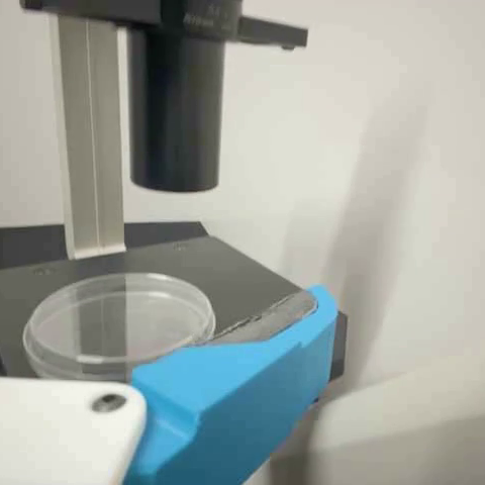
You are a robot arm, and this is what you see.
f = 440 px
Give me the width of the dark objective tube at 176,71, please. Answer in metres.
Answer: 0.041 metres
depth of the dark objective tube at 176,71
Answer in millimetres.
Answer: 191 millimetres
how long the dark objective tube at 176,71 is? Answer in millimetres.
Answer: 66 millimetres
